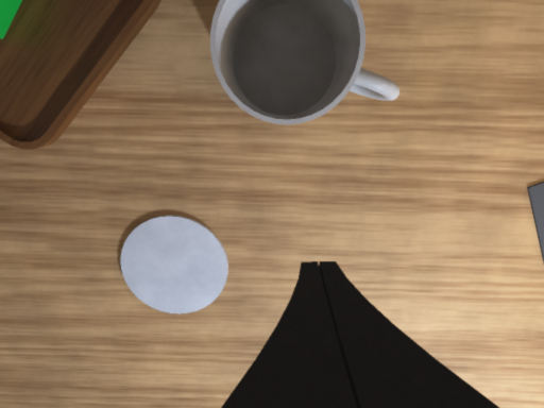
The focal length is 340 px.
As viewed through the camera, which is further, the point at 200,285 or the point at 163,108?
the point at 200,285

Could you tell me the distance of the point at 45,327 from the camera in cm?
34.6

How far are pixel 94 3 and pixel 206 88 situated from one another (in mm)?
103

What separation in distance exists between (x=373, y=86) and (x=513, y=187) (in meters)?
0.184

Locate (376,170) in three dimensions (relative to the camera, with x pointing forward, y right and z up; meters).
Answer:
(0.296, 0.091, 0.029)

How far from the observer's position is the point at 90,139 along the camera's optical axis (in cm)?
29.2

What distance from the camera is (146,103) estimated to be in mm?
283

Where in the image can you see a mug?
[292, 56]

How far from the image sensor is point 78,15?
263 millimetres

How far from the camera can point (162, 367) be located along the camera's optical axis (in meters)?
0.357

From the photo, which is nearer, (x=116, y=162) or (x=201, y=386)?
(x=116, y=162)

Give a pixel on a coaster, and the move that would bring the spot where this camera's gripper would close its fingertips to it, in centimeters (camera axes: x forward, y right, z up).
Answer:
(174, 264), offset (20.7, -10.6, -3.0)

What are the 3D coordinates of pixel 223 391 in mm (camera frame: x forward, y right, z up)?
(365, -52, -200)

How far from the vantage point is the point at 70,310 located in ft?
1.114

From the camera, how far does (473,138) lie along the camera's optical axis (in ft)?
0.942

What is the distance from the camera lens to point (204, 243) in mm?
313

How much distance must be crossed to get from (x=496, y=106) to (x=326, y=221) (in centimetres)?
16.8

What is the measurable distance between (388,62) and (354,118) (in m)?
0.050

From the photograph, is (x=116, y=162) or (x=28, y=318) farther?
(x=28, y=318)
